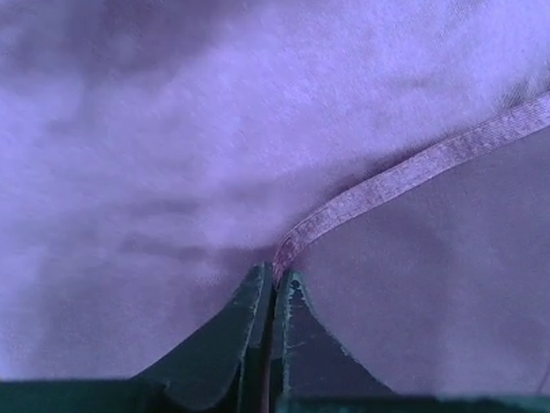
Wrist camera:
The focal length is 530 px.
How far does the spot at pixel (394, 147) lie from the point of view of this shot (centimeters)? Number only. 16.0
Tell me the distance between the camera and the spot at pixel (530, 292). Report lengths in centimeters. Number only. 16.2
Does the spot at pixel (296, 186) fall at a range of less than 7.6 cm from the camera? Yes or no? no
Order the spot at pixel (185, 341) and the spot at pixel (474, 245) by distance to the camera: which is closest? spot at pixel (185, 341)
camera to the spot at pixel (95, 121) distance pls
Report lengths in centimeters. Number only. 16.0
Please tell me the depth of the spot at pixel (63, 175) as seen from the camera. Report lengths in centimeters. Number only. 16.3
